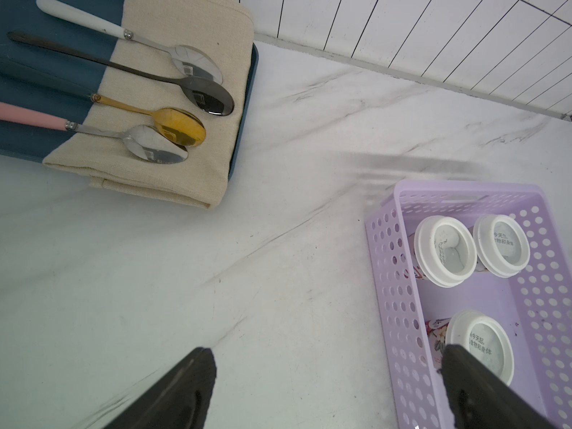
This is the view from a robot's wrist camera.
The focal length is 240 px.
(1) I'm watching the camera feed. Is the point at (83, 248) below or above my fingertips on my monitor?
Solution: above
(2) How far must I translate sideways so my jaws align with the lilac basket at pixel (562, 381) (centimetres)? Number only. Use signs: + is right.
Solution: 31.9
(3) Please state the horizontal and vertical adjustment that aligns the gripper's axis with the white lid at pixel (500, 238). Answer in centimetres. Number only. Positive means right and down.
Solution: [22.0, 6.7]
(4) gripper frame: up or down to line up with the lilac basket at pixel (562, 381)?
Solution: down
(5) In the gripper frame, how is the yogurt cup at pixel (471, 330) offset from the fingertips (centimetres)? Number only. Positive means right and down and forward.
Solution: [14.4, 10.5, 9.8]
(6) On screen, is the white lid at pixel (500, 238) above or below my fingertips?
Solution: above
